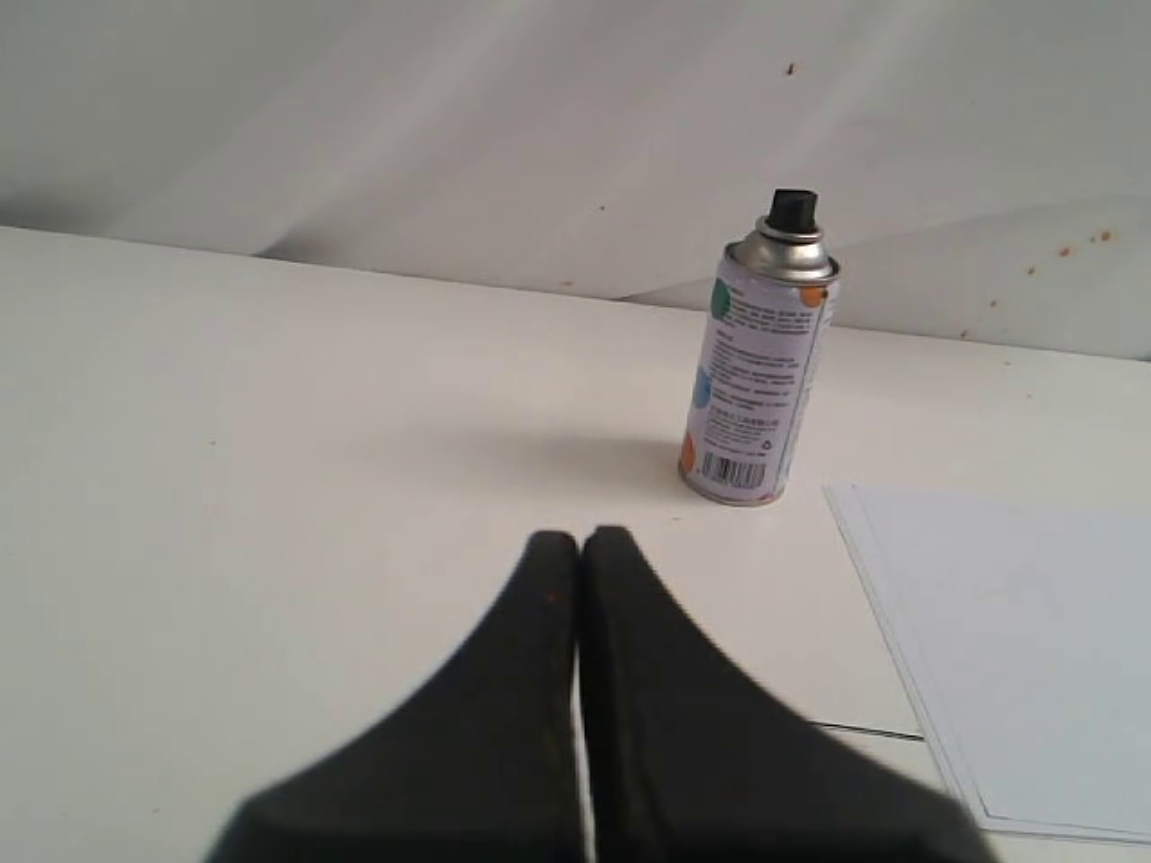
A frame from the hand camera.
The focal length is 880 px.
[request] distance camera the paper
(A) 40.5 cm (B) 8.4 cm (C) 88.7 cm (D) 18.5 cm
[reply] (A) 40.5 cm
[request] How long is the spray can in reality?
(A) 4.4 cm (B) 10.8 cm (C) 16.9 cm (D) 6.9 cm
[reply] (C) 16.9 cm
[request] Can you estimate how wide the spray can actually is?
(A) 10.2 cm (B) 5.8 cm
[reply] (B) 5.8 cm
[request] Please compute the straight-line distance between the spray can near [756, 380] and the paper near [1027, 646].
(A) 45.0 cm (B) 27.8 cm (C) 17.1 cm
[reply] (C) 17.1 cm
